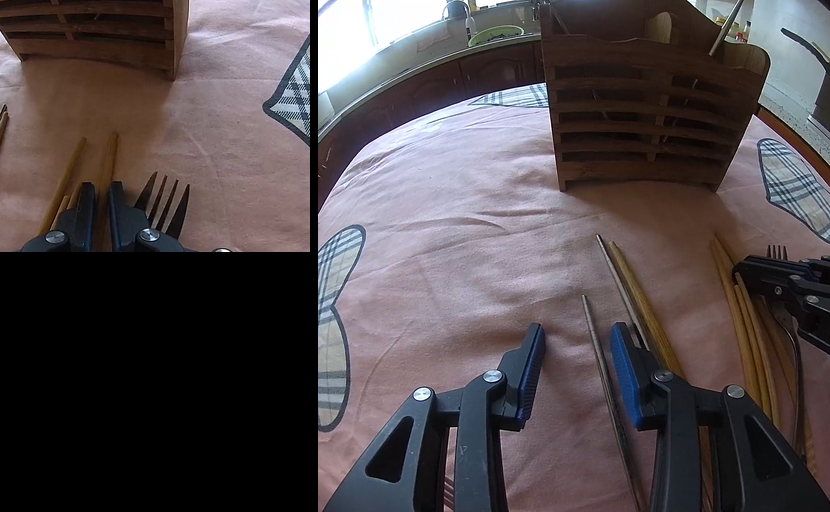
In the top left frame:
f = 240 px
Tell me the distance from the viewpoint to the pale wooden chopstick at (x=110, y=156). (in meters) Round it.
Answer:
~0.12 m
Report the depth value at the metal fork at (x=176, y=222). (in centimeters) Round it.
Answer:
~11 cm
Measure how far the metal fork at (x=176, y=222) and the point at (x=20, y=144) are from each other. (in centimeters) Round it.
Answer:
~10 cm
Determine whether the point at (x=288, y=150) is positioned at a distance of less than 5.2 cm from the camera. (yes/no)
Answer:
no
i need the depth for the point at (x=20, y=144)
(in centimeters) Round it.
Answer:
~13 cm
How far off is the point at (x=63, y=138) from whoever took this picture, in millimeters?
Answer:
~131 mm
